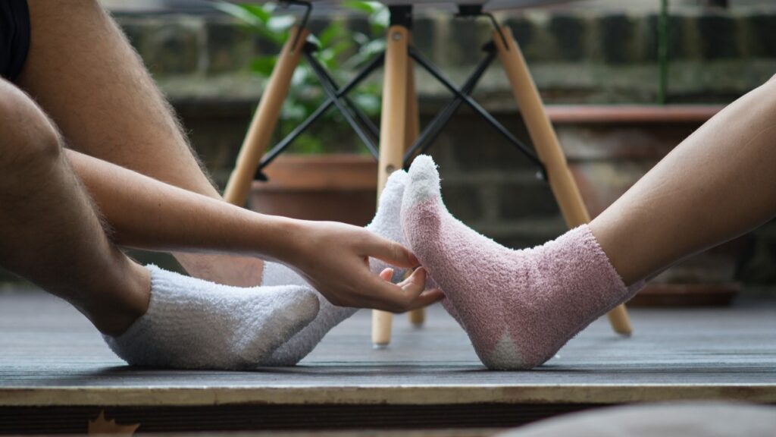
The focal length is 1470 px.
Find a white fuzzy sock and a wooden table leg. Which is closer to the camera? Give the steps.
White fuzzy sock: pixel (213, 322), depth ≈ 154.5 cm
Wooden table leg: pixel (390, 139), depth ≈ 201.0 cm
Compare the depths: 154.5 < 201.0
Closer to the camera: white fuzzy sock
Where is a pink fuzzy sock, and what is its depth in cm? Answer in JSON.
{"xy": [508, 279], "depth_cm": 152.1}
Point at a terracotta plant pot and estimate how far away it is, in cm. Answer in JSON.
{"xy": [319, 188], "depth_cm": 283.7}
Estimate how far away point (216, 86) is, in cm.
342.2
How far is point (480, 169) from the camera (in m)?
3.376
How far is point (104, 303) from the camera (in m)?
1.490
